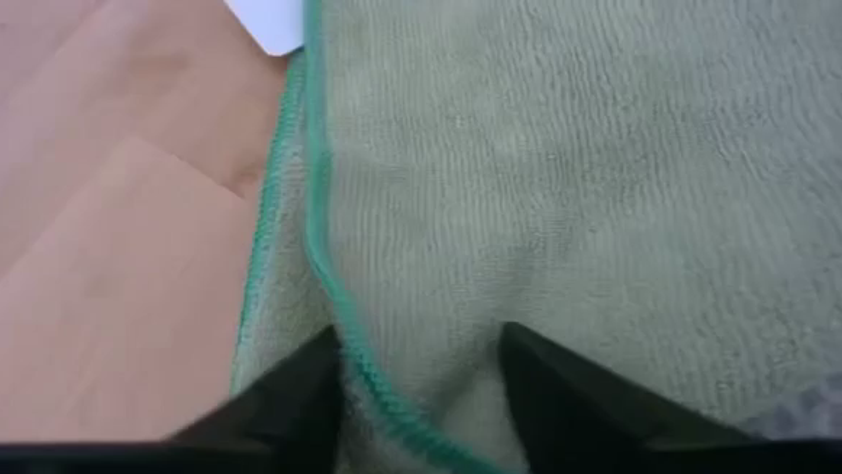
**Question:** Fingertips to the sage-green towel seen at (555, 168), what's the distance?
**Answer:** 6.8 cm

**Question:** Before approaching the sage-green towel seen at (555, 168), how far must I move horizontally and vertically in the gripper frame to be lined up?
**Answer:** 4.0 cm to the right, 3.5 cm up

